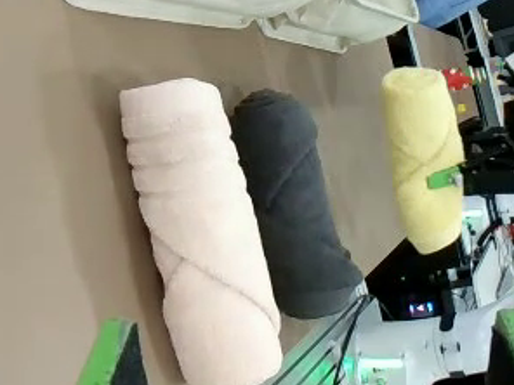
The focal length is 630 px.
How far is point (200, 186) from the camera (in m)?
0.405
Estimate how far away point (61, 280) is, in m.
0.351
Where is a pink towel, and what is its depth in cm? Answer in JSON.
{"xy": [195, 205], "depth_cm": 40.1}
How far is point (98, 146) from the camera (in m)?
0.409
